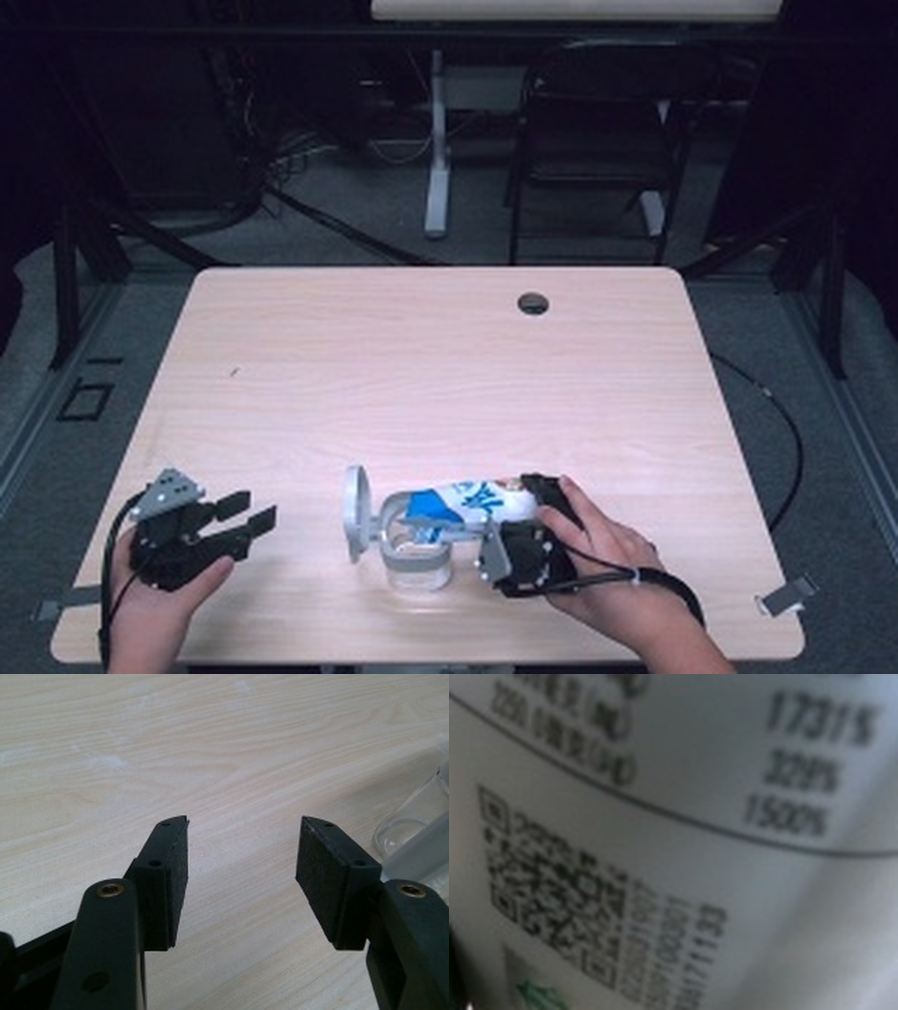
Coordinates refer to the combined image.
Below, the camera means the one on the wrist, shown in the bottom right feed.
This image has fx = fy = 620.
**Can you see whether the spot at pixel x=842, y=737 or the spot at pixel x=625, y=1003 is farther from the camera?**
spot at pixel x=625, y=1003

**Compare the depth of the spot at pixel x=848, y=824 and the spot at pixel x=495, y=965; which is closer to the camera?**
spot at pixel x=848, y=824

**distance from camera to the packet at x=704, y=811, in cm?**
4.6

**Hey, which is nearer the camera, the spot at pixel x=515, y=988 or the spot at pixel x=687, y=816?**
spot at pixel x=687, y=816

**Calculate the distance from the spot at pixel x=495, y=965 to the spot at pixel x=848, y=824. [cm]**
4.5

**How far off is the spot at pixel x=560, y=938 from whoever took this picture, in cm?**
6.1

